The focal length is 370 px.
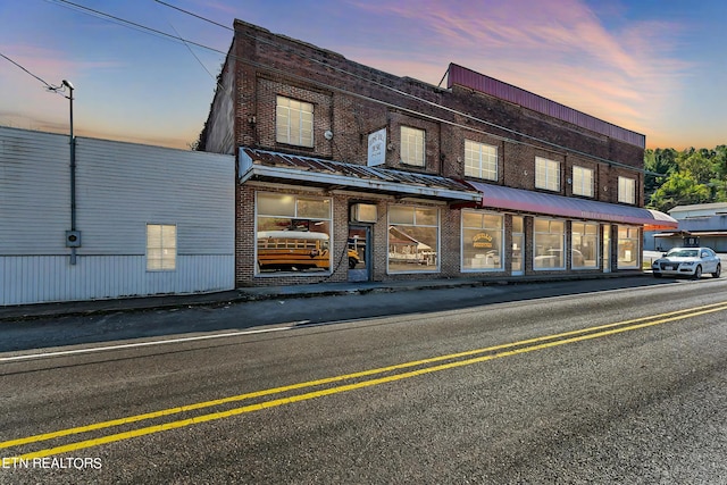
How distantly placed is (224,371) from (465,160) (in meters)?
16.3

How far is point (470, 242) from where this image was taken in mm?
18297

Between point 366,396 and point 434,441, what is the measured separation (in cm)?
107

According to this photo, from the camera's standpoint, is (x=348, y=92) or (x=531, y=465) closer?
(x=531, y=465)

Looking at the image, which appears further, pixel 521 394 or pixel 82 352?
pixel 82 352

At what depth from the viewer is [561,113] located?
73.3 ft

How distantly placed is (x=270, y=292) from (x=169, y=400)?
765 centimetres

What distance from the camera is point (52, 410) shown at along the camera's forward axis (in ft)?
12.3

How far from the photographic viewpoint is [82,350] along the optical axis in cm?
600

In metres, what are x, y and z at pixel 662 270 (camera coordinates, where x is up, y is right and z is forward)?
(-1.57, 16.60, 20.27)

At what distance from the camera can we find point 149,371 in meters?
4.93

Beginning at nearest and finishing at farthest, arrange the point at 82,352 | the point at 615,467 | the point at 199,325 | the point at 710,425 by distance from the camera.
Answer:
the point at 615,467
the point at 710,425
the point at 82,352
the point at 199,325

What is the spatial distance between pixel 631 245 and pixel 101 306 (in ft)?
102

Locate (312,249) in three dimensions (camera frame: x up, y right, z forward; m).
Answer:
(-0.26, -1.95, 14.10)

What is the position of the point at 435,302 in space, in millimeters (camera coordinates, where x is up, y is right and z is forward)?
(-1826, 2188, 11086)

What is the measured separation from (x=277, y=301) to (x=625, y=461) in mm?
9186

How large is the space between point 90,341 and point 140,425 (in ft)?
14.0

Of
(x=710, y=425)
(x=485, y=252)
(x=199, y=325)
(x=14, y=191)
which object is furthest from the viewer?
(x=485, y=252)

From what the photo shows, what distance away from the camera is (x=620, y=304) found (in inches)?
413

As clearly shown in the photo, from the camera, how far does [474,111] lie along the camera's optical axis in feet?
60.6

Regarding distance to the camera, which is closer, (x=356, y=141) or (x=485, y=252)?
(x=356, y=141)

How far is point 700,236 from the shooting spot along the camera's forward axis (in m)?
51.7

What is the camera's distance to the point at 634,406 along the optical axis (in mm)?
3936
